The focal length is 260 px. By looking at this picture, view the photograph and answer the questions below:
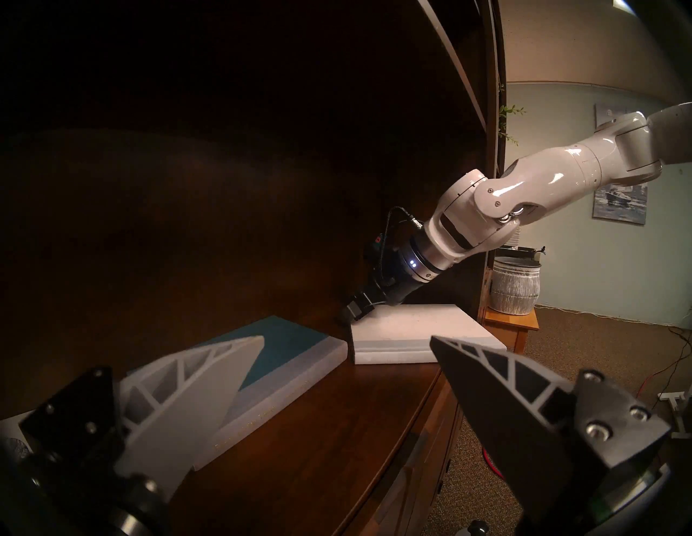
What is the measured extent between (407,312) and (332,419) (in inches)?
11.60

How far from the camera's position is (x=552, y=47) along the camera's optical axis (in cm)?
210.7

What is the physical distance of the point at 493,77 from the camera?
1.510 feet

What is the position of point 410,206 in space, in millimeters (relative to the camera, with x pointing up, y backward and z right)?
(148, -616, 155)

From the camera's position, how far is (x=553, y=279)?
2.740 m

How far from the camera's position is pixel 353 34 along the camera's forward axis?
8.04 inches

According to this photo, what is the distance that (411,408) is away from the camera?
29.3cm

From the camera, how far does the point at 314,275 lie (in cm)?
55.6

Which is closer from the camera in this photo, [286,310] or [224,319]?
[224,319]

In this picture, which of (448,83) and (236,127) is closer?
(448,83)

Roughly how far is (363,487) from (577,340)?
2.670 metres

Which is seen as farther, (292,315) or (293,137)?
(292,315)

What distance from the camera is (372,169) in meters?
0.645

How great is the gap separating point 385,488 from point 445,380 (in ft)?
0.624

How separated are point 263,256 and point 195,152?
188mm

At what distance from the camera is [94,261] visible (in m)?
0.235

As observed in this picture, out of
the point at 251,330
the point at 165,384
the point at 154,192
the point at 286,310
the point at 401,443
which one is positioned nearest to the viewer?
the point at 165,384

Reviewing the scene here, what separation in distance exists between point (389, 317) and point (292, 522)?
36.6 cm

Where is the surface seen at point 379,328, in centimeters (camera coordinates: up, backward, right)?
(-10.1, -44.6, 5.9)

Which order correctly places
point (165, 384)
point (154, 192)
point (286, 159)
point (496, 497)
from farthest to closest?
point (496, 497)
point (286, 159)
point (154, 192)
point (165, 384)

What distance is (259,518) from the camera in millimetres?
164

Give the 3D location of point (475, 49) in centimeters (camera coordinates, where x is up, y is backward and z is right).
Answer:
(46.9, -47.1, 27.8)

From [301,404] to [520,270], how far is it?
1405 millimetres
